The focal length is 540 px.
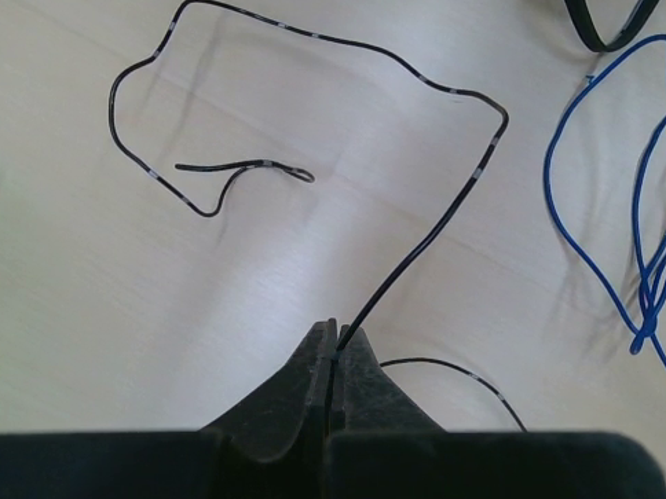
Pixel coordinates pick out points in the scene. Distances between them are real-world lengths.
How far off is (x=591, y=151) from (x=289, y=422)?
16.7 cm

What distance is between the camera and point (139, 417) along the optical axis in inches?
8.49

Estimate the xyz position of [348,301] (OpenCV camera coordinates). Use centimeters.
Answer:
(0.6, 2.0, 20.7)

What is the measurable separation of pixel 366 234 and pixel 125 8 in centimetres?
12.3

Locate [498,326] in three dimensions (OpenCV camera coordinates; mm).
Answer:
(64, 30, 202)

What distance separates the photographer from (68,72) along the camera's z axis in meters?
0.211

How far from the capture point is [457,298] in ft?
0.666

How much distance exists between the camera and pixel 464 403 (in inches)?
8.06

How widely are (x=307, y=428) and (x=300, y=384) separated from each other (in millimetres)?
21

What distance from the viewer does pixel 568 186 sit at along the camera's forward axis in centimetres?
19.7

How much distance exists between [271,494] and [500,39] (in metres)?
0.192

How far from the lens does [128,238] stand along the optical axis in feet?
0.696

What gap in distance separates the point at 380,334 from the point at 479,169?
73 millimetres

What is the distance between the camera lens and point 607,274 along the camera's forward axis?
19.8cm

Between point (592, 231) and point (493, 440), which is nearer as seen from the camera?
point (493, 440)

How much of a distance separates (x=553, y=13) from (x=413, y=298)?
0.117 meters

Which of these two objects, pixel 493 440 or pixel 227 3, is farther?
pixel 227 3

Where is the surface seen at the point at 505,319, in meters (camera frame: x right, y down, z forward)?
(0.066, 0.027, 0.202)

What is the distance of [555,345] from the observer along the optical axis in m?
0.201

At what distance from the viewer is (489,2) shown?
19.7 cm
